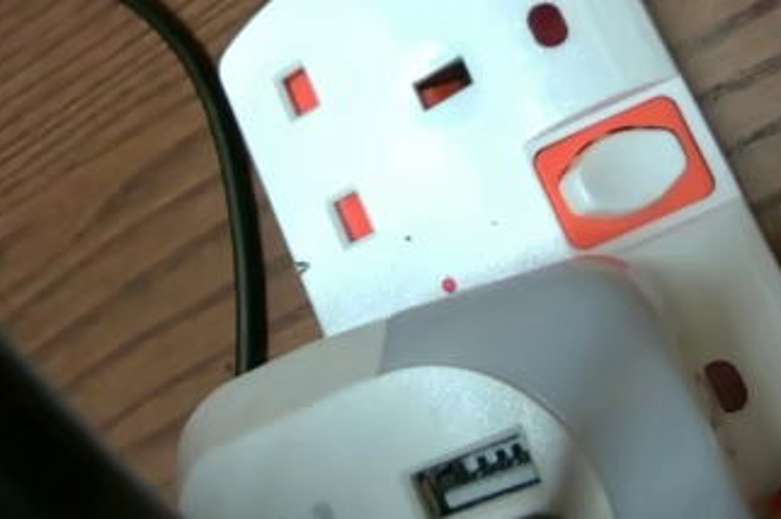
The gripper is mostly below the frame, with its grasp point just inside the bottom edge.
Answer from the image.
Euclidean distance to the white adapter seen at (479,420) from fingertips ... 21 mm
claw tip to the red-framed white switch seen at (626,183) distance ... 51 mm
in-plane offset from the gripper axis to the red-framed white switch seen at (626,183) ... 28 mm right; 30 mm up
